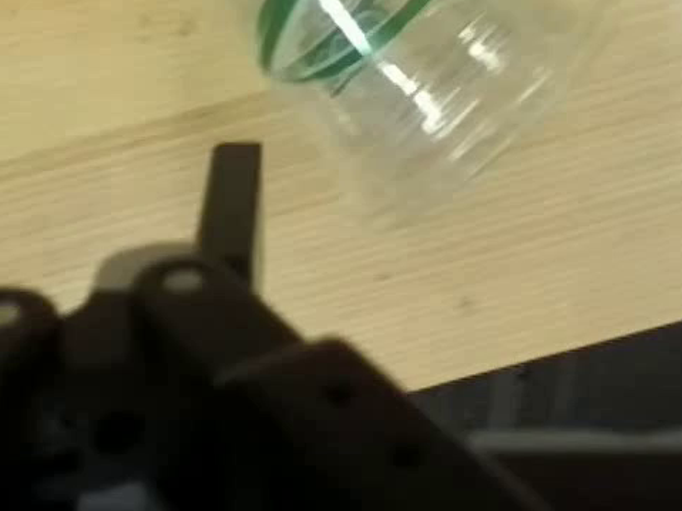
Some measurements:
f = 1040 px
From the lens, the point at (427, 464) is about 3.2 in away.
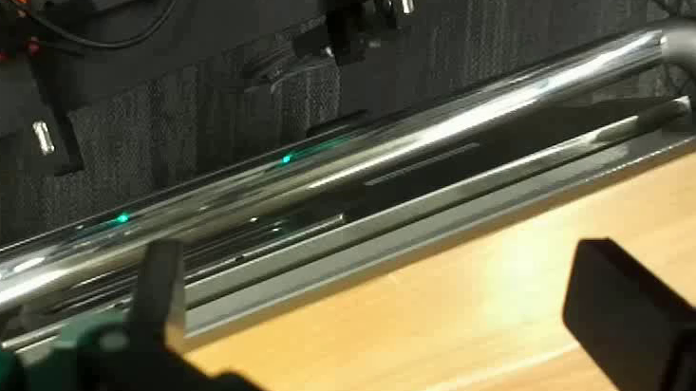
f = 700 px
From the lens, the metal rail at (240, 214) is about 14.9 in away.
